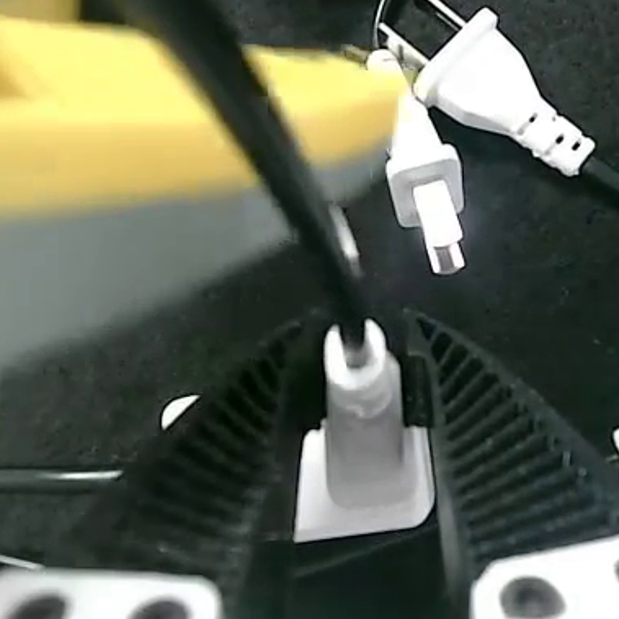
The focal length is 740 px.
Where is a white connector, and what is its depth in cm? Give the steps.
Position in the image: (477, 80)
Edge pixels: (475, 128), (515, 48)
Apparent size = sqrt((515 - 475)^2 + (128 - 48)^2) = 89 px
True size ≈ 1.9 cm
Distance = focal length * true size / apparent size = 740 * 1.9 / 89 = 15.8 cm
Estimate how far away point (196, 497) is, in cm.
8.8
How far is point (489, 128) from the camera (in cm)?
15.9
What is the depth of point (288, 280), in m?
0.162
